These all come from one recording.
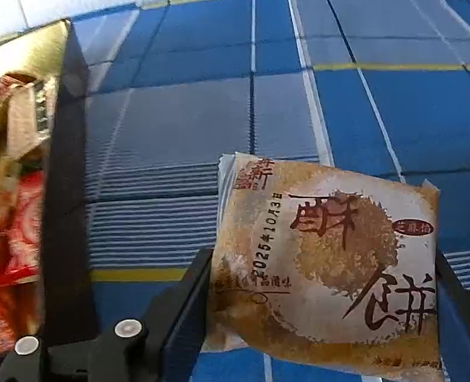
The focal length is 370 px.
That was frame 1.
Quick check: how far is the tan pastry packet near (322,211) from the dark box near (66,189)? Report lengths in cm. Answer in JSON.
{"estimate_cm": 13.3}

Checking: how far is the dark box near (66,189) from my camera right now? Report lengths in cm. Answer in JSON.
{"estimate_cm": 17.6}

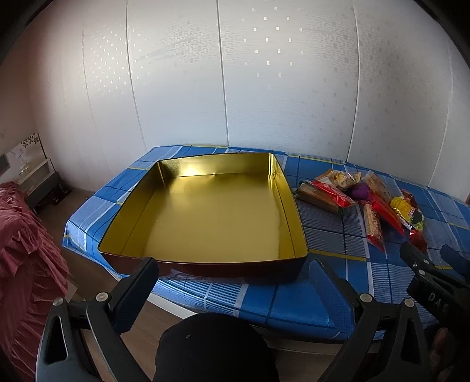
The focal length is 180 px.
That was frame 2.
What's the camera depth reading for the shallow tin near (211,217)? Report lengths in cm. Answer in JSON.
{"estimate_cm": 31.1}

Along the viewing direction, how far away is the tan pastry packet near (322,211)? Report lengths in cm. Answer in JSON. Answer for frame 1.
{"estimate_cm": 10.4}

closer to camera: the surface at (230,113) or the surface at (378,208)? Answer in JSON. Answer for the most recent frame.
{"estimate": "surface at (378,208)"}

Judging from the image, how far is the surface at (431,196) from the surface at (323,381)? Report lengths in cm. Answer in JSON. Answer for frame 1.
{"estimate_cm": 8.4}

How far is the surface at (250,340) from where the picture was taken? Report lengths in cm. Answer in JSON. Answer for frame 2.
{"estimate_cm": 15.0}

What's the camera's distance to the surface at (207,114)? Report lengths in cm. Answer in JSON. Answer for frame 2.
{"estimate_cm": 53.7}

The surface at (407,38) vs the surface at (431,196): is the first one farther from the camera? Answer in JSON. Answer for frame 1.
{"estimate": true}

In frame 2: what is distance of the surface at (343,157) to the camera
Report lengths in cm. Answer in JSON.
{"estimate_cm": 47.4}

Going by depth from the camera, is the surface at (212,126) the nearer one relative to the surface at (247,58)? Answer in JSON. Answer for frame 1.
{"estimate": true}

